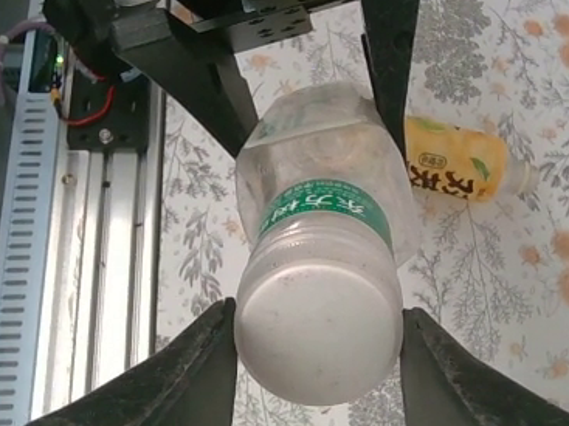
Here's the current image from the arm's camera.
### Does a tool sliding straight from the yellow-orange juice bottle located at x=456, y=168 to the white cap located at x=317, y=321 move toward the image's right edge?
no

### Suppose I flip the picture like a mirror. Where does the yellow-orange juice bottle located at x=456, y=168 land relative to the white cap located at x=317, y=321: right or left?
left

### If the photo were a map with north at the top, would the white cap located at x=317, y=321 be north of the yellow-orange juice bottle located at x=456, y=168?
no

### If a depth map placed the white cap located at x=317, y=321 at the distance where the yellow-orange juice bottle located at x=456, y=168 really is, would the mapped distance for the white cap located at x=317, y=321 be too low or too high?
too high

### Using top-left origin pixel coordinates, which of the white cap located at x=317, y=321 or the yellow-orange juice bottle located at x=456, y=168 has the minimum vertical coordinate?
the yellow-orange juice bottle

